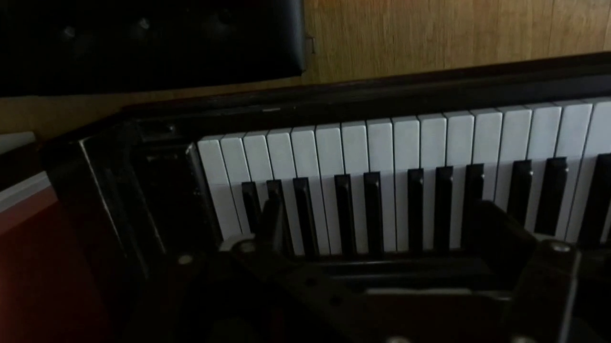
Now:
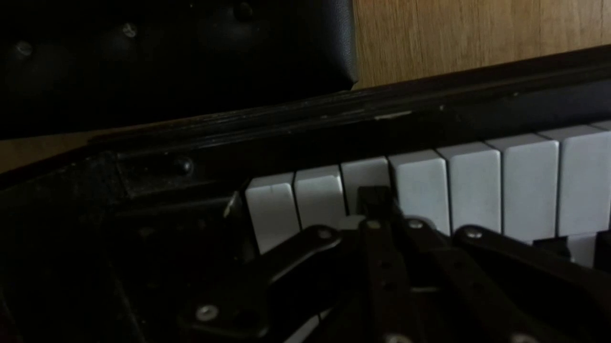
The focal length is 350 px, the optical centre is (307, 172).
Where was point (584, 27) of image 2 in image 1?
[536, 21]
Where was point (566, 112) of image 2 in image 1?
[353, 114]
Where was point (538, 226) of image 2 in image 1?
[335, 168]
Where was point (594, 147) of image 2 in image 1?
[356, 132]
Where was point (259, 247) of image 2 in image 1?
[204, 168]
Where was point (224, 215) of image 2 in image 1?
[186, 153]
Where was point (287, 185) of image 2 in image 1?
[217, 140]
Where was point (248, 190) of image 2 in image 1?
[199, 142]
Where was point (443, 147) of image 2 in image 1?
[297, 127]
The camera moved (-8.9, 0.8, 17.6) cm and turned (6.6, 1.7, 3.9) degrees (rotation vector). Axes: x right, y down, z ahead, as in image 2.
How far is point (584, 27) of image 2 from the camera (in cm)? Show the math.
Same point in image 1: (536, 21)
Lens distortion: small
Without the rotation = (536, 21) rotated by (-6.6, -1.7, -3.9) degrees = (503, 55)
Shift in x = 503 - 584 = -81 px
Pixels from centre = 503 - 307 = 196 px
Depth = (focal length · move right - pixels from centre · move ahead) / shift = (350 · (-8.9) - 196 · 17.6) / (-81) = (-3115 - 3449.6) / (-81) = -6564.6 / (-81) = 81.0 cm
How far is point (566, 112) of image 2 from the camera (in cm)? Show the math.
Same point in image 1: (353, 114)
Lens distortion: small
Without the rotation = (353, 114) rotated by (-6.6, -1.7, -3.9) degrees = (339, 152)
Shift in x = 339 - 566 = -227 px
Pixels from centre = 339 - 307 = 32 px
Depth = (focal length · move right - pixels from centre · move ahead) / shift = (350 · (-8.9) - 32 · 17.6) / (-227) = (-3115 - 563.2) / (-227) = -3678.2 / (-227) = 16.2 cm
